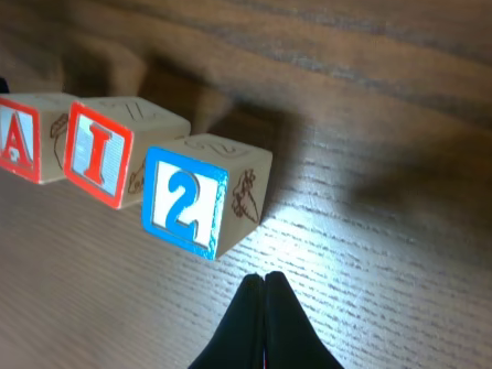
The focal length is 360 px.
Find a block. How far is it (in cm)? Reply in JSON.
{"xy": [207, 171], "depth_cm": 10.0}
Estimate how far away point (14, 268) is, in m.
0.217
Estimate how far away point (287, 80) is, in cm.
11.7
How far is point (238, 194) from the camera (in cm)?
10.7
